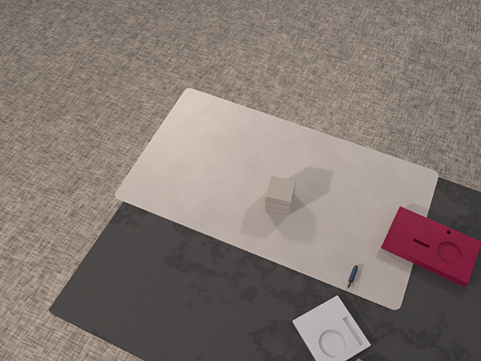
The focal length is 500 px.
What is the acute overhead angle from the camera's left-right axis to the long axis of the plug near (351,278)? 65°
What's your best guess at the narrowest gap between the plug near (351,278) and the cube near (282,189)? 6.6 inches
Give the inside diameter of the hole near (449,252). 1.9 inches
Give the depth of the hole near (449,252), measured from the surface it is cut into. 0.2 inches
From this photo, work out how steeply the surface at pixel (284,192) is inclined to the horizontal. 0°
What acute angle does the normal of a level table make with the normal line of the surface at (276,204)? 90°
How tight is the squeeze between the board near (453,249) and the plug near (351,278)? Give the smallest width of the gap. 2.6 inches
